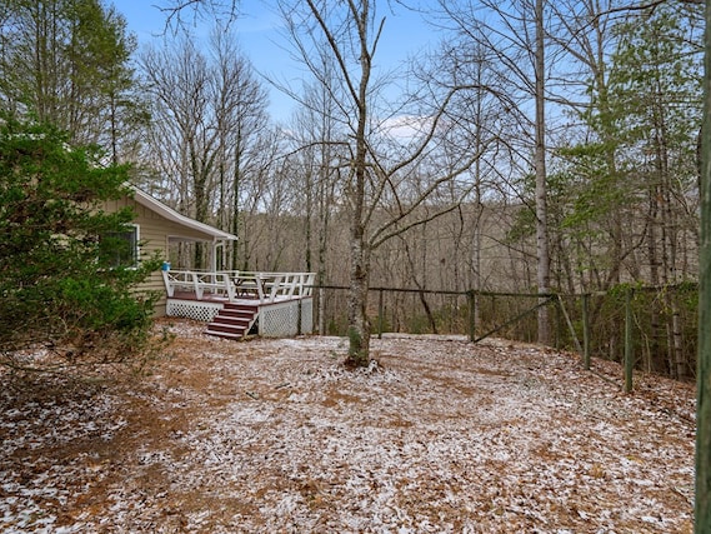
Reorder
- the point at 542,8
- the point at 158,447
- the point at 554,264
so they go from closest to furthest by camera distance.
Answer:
the point at 158,447 → the point at 542,8 → the point at 554,264

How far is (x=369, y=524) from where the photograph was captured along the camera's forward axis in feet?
7.50

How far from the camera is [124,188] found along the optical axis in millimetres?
3666

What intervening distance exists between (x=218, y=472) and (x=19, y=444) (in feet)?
5.56

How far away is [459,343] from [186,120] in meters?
13.5

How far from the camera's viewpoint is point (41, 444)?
2.97 metres

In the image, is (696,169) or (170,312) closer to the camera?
(696,169)

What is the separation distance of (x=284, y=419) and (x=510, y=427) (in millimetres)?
2241

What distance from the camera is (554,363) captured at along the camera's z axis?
6.44 metres

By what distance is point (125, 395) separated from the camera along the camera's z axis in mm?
4149

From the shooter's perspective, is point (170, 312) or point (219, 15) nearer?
point (219, 15)

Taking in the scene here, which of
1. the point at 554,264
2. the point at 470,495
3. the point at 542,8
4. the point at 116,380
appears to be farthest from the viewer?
the point at 554,264

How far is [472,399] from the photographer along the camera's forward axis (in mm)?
4606

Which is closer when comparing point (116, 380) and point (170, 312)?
point (116, 380)

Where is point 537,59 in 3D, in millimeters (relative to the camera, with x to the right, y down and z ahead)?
(3662, -4186, 7796)

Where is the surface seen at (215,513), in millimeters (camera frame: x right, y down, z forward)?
(-882, 1545, 2331)

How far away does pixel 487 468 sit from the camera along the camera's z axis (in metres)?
2.97

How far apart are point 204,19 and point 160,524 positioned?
13.2 ft

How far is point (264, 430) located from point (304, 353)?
3.24m

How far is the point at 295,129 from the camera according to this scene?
51.9 ft

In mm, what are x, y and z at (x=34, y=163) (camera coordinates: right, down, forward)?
(-2599, -838, 2933)

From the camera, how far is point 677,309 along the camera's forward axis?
20.7 ft

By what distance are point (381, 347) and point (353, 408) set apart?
346 centimetres
